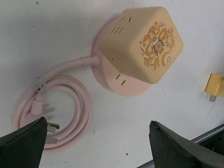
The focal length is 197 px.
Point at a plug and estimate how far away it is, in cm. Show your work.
Location: (217, 84)
Edges: (211, 101), (221, 75)
Apparent size = sqrt((221 - 211)^2 + (101 - 75)^2) = 28 px
True size ≈ 6.0 cm
Depth = focal length * true size / apparent size = 197 * 6.0 / 28 = 42.2 cm
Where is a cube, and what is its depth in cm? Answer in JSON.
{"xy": [148, 44], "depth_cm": 17.7}
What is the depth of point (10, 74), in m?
0.204
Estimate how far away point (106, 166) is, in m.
0.329
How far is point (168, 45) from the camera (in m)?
0.190
